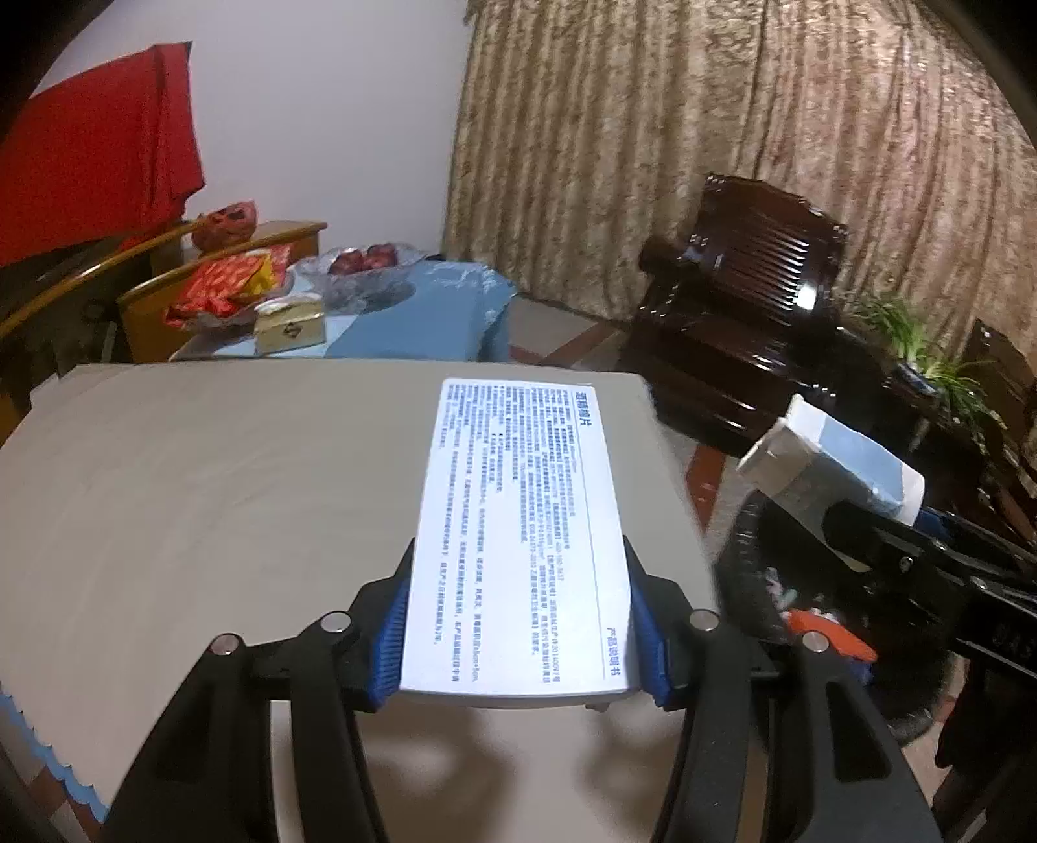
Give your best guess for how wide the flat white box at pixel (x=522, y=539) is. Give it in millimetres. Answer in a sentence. The estimated width of the flat white box at pixel (x=522, y=539) is 54 millimeters.
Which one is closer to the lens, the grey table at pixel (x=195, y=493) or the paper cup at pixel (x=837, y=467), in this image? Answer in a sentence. From the camera's viewpoint, the closer of the grey table at pixel (x=195, y=493) and the paper cup at pixel (x=837, y=467) is the paper cup.
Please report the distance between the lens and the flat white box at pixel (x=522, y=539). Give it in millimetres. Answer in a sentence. The z-distance from the camera to the flat white box at pixel (x=522, y=539) is 99 millimeters.
